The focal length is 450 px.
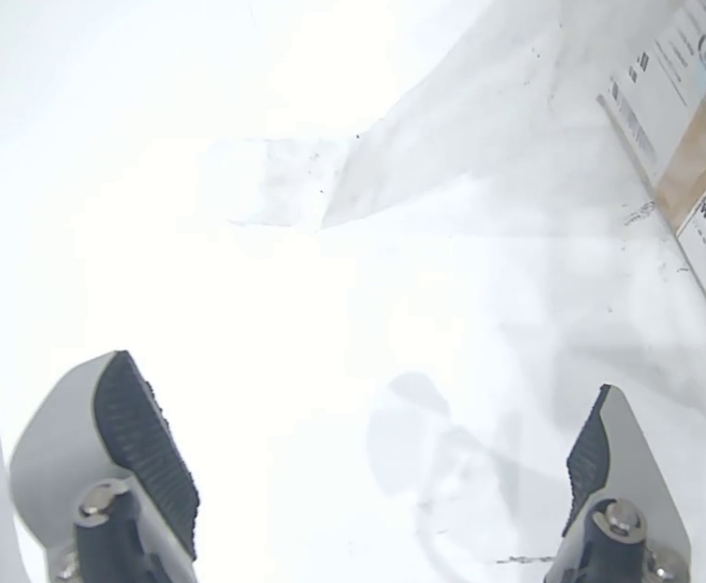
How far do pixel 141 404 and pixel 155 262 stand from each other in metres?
0.19

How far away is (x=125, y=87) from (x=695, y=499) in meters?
0.38

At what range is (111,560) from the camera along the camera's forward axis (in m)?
0.07

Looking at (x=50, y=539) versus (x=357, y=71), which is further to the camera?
(x=357, y=71)

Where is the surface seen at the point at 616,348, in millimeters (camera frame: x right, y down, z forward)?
(106, 22, 174)

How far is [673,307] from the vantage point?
0.552 ft

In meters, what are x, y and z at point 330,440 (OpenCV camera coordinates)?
(-0.012, 0.074, 0.217)

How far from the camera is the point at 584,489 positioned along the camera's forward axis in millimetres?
95

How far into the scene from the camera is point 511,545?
17.6 centimetres

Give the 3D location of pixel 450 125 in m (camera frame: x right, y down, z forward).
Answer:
(0.045, -0.075, 0.216)

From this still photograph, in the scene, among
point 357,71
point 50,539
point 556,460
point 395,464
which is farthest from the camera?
point 357,71

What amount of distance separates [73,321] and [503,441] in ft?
0.93

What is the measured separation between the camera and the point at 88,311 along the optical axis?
0.978 feet

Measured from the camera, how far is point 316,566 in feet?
0.69

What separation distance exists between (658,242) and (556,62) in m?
0.09

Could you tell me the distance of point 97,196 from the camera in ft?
1.01

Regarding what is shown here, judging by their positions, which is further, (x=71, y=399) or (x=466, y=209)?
(x=466, y=209)

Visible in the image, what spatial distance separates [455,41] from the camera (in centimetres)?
22.1

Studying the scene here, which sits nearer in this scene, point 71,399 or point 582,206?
point 71,399

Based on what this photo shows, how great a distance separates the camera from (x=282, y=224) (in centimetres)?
24.5

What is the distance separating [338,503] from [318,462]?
0.02 m

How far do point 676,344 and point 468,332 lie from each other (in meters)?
0.08

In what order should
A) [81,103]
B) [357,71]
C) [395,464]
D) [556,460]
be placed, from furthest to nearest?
[81,103]
[357,71]
[395,464]
[556,460]
